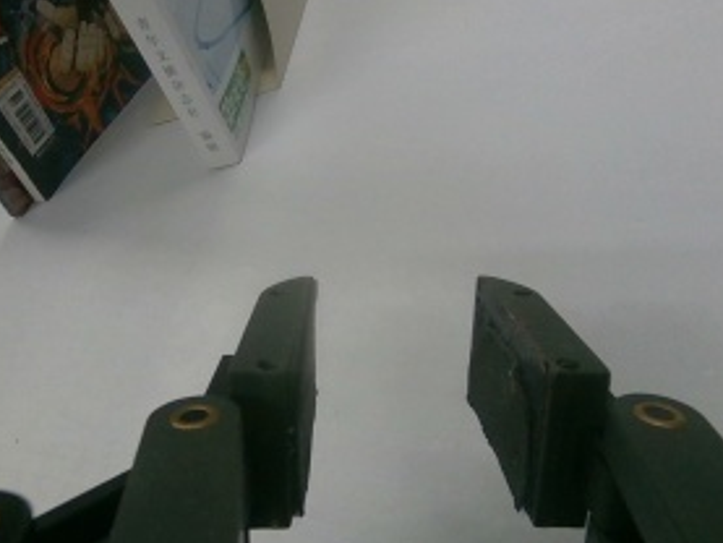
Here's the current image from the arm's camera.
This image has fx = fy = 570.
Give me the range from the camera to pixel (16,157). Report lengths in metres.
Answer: 0.268m
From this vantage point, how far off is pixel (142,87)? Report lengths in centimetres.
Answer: 34.2cm
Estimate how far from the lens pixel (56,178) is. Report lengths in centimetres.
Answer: 29.6cm
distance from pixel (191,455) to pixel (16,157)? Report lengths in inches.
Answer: 10.4in
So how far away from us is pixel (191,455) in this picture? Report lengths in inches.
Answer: 2.4in
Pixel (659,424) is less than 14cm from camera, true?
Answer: Yes
